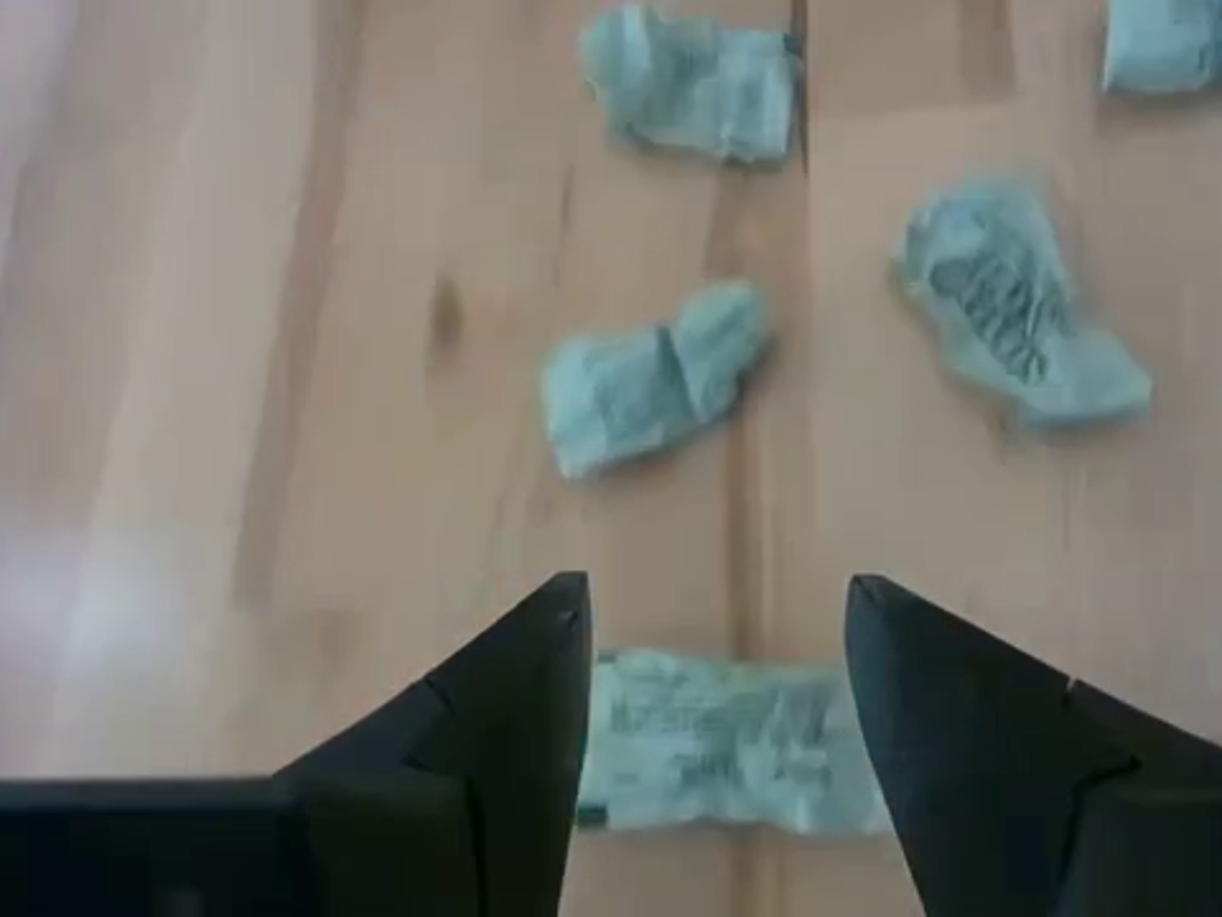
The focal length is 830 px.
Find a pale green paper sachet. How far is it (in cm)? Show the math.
Position in the image: (981, 258)
Edges: (940, 197), (1082, 424)
Span in the image = sqrt((1082 - 940)^2 + (424 - 197)^2) = 268 px
Physical span: about 5.4 cm
Depth = focal length * physical span / span in the image = 830 * 5.4 / 268 = 16.7 cm
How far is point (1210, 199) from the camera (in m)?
0.16
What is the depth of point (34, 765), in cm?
19.0
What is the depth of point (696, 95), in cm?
18.7
